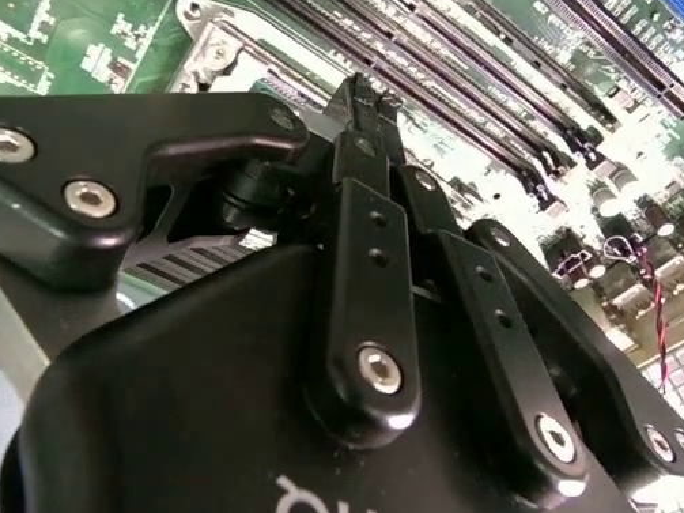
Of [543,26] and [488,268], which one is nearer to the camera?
[488,268]

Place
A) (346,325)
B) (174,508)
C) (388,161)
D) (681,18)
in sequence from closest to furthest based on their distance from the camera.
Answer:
(174,508) < (346,325) < (388,161) < (681,18)

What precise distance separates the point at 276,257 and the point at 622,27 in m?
0.133

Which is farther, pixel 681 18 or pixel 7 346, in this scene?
pixel 681 18

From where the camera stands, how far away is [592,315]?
22.7 cm

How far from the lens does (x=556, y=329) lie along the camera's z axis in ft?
0.367

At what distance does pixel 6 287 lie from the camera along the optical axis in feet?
0.229

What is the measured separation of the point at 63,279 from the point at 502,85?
0.147 meters

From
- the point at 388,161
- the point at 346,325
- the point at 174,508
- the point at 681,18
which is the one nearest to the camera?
the point at 174,508

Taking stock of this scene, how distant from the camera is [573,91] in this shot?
0.177 m

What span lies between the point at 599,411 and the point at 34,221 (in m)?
0.099

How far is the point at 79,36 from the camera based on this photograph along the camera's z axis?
159 millimetres

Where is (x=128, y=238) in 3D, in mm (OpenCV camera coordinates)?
(-30, -2, 74)

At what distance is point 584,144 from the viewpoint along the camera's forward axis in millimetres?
178

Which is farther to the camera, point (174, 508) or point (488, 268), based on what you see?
point (488, 268)

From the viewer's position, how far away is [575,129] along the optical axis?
18.2 centimetres

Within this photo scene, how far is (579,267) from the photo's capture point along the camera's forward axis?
0.221 metres

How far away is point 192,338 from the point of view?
2.68 inches

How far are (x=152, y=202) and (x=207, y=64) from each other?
77mm

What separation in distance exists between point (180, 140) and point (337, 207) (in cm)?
3.0

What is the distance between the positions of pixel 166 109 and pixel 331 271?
0.147 feet

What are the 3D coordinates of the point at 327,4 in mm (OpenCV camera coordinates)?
(-4, -74, 155)

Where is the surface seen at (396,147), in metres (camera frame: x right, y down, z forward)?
(0.014, -0.029, 0.142)
